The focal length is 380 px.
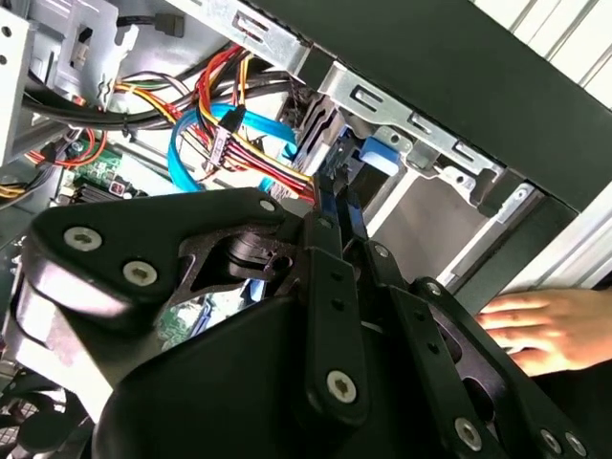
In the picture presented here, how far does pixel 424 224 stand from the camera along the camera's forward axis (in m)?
0.252

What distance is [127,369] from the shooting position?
0.217 ft

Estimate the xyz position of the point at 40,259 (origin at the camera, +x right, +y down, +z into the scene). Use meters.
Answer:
(-0.046, 0.006, 0.065)

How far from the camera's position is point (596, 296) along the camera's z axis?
39.4cm

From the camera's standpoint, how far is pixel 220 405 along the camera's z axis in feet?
0.197

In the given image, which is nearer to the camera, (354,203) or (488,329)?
(354,203)

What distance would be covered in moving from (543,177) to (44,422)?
1.328 ft

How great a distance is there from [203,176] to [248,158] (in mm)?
168

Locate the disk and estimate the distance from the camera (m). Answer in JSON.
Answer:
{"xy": [373, 158], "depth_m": 0.155}

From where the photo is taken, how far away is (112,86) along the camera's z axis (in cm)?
23.0

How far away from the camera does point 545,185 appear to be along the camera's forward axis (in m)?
0.150

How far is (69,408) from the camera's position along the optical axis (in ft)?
1.103

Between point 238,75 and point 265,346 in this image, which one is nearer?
point 265,346

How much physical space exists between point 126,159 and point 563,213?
292 mm

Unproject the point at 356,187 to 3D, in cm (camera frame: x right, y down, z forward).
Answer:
(2.3, -1.8, 17.1)

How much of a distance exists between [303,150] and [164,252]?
0.471ft

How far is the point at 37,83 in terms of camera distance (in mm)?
186

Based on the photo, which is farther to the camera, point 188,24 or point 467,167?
point 188,24
